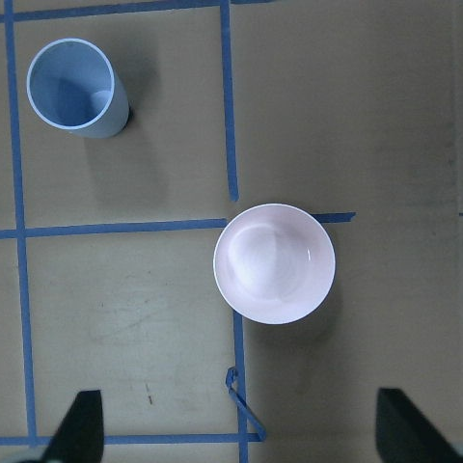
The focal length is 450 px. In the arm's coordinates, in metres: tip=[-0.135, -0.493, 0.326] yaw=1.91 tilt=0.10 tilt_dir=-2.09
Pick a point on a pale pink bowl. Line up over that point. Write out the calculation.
Pale pink bowl: at (273, 263)
Going straight down, the gripper lands at: (238, 276)
Gap right in the picture ≈ 0.037 m
Gap up in the picture ≈ 0.015 m
Picture right, in the arm's axes = (cos(yaw), sin(yaw)) = (cos(1.91), sin(1.91)) = (-0.333, 0.943)
Picture up, in the arm's axes = (-sin(yaw), cos(yaw)) = (-0.943, -0.333)
Move = gap right × picture right + gap up × picture up = 0.037 × (-0.333, 0.943) + 0.015 × (-0.943, -0.333) = (-0.026, 0.030) m
Goal = tip + move = (-0.135, -0.493) + (-0.026, 0.030) = (-0.161, -0.463) m
Length of the move = √((-0.026)² + 0.030²) = 0.040 m
Lined up to begin with (within 0.02 m)? 0.040 ≥ 0.02, so no
